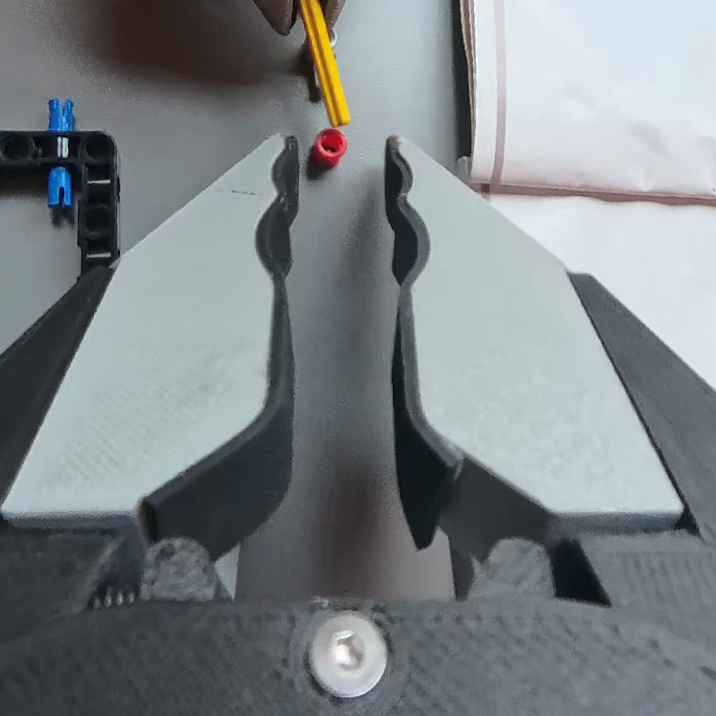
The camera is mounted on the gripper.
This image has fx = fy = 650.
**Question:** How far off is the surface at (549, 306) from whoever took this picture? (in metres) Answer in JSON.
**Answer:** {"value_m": 0.090}

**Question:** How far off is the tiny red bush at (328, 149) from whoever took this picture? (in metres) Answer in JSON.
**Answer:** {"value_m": 0.146}

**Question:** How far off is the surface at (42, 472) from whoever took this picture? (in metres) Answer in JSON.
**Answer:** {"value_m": 0.071}

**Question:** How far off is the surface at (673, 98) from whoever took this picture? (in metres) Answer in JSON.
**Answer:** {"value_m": 0.158}

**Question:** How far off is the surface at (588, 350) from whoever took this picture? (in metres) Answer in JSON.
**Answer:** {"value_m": 0.085}

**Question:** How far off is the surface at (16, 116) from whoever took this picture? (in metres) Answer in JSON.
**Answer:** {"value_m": 0.135}

